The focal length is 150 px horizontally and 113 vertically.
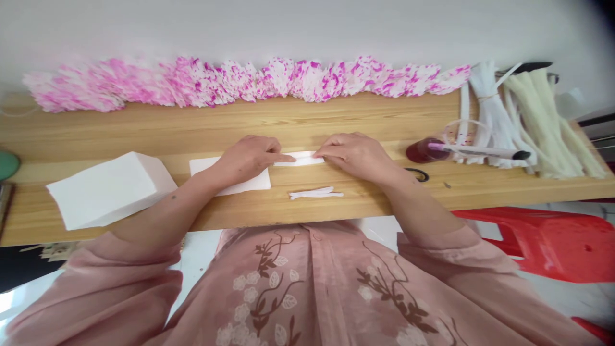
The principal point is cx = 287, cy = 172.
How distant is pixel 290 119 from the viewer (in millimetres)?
307

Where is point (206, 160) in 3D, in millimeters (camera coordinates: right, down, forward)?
(-151, -29, 281)

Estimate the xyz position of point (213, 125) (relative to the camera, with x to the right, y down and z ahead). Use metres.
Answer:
(-0.150, -0.125, 0.306)

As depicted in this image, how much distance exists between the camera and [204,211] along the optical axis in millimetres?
258

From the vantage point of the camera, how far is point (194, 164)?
0.278 meters

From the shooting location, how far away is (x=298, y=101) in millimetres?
315

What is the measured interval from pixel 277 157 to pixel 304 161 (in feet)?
0.228

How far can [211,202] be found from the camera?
26.6 centimetres

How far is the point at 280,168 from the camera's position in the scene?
281mm

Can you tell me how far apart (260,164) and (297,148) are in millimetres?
103

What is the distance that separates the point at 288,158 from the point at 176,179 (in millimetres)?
209

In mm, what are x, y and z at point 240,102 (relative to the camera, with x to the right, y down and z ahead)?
(-97, -191, 313)

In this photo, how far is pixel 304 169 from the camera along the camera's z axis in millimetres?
282

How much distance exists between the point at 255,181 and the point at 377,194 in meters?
0.222

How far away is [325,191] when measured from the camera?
0.856 feet

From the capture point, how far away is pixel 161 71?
0.235 meters

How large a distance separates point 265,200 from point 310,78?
303mm

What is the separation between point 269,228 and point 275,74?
0.373m
